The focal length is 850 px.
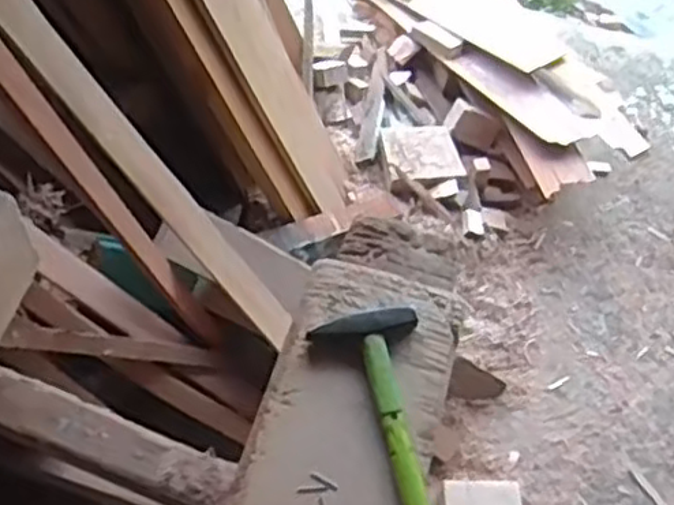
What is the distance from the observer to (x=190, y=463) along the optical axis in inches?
29.81

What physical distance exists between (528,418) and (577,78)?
644mm

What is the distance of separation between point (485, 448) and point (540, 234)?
42.0cm

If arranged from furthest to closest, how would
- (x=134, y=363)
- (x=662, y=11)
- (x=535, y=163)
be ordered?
(x=662, y=11) → (x=535, y=163) → (x=134, y=363)

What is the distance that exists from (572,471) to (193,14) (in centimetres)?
90.7

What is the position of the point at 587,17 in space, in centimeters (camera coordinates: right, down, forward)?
(59.6, -55.9, 196.8)

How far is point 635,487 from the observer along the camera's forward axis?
4.469ft

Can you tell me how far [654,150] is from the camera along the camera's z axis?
1.68 metres

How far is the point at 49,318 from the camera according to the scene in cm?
100.3

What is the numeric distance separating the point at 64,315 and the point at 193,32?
1.274ft

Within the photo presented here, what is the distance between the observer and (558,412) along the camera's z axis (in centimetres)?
141.1

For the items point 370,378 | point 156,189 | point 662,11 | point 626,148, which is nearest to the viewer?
point 370,378

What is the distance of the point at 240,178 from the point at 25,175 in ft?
1.31

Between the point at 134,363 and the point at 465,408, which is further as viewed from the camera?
the point at 465,408

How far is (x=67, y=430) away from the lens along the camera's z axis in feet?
2.51

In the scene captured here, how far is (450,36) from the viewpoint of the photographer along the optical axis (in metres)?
1.67

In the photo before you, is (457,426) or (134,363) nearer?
(134,363)

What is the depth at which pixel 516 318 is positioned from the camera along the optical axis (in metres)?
1.48

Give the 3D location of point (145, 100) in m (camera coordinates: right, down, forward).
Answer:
(-0.299, -0.237, 1.308)

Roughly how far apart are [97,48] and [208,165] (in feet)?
0.98

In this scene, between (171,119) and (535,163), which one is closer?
(171,119)

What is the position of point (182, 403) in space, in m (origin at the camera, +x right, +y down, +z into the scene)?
(-0.201, 0.195, 1.125)

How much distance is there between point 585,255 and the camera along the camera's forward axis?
1559 mm
